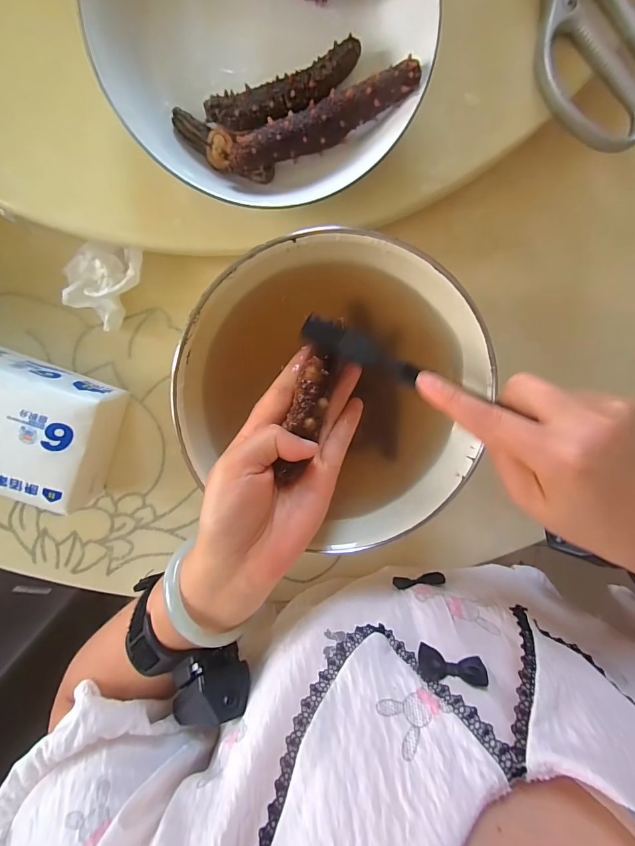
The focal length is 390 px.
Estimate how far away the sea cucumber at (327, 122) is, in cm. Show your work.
Endpoints: (209, 163), (419, 84)
Actual size ≈ 13.1 cm
Size in the image = √((419 − 209)² + (163 − 84)²) = 224 px
Depth = focal length × actual size / size in the image = 390 × 13.1 / 224 = 22.8 cm
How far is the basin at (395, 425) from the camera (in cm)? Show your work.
Endpoints: (333, 227), (335, 555)
Actual size ≈ 24.0 cm
Size in the image = √((335 − 333)² + (555 − 227)²) = 328 px
Depth = focal length × actual size / size in the image = 390 × 24.0 / 328 = 28.5 cm
